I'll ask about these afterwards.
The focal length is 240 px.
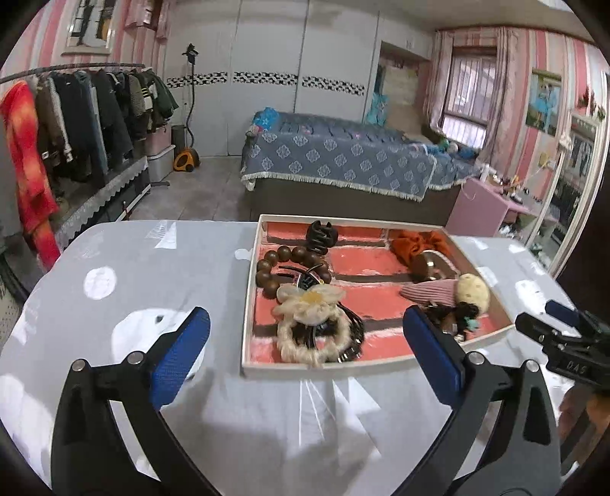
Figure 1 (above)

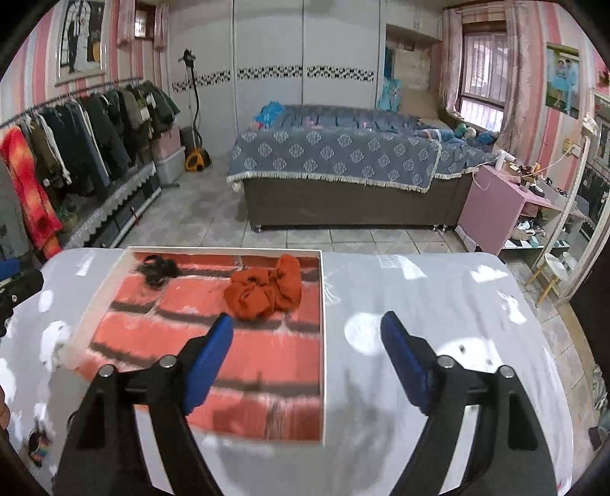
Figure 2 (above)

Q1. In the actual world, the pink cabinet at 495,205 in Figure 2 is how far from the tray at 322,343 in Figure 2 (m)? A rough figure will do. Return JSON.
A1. {"answer_m": 1.6}

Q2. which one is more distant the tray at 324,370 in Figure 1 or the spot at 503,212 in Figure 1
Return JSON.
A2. {"answer": "spot at 503,212 in Figure 1"}

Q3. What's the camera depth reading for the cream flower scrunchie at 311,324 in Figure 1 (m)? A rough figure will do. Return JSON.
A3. {"answer_m": 0.2}

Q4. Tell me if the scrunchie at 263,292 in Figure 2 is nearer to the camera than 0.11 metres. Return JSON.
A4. {"answer": false}

